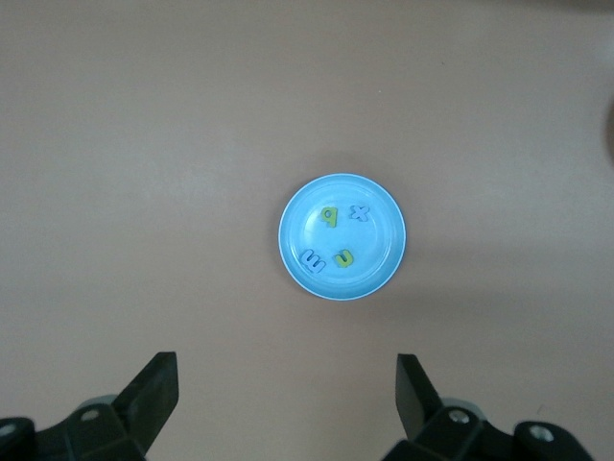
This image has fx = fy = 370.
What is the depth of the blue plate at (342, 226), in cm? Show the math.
Physical size ≈ 20.0 cm
Edges: (278, 237), (405, 237)
Apparent size = 405 - 278 = 127 px
Depth = focal length · physical size / apparent size = 370 · 20.0 / 127 = 58.3 cm
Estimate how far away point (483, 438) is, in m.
0.098
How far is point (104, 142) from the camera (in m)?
0.596
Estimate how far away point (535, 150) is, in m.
0.604
